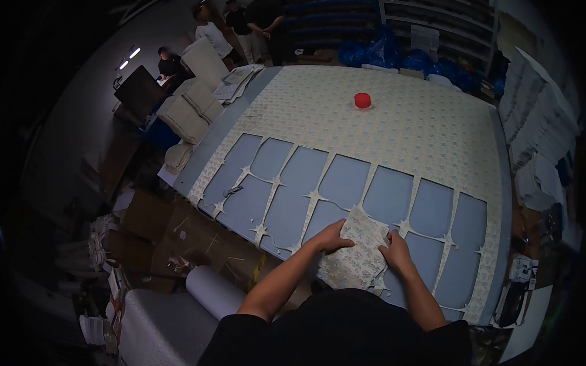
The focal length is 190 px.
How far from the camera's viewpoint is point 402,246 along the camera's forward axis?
1.591ft

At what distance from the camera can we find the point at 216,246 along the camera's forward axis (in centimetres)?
181.4

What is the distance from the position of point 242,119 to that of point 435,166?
1.057m

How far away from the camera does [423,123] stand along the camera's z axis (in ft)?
2.403

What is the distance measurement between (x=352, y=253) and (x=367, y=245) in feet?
0.184

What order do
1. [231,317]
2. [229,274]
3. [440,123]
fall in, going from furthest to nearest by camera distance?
[229,274]
[440,123]
[231,317]

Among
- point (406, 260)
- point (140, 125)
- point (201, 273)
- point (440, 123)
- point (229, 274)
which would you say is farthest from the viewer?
point (140, 125)

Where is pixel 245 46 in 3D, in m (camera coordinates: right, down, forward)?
(-0.894, -2.546, 2.867)

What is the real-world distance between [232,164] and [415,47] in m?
2.803

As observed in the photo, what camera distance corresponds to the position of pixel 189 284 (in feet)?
4.300

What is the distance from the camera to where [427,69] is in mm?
1721

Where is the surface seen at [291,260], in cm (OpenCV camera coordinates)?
(-0.3, 20.3, 47.7)

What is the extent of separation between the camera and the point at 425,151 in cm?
67.2

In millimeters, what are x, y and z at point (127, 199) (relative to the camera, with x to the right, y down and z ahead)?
(-2030, 212, 1724)

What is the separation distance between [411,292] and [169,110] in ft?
4.642

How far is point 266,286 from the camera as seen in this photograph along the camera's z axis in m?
0.408

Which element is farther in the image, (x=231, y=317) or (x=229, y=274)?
(x=229, y=274)

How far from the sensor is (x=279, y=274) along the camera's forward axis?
43.6 cm

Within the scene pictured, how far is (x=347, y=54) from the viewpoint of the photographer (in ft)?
7.572

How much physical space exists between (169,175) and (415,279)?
4.656 ft

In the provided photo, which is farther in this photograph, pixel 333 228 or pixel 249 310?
pixel 333 228

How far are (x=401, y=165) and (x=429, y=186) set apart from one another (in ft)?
0.476

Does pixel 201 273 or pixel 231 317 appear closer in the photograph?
pixel 231 317
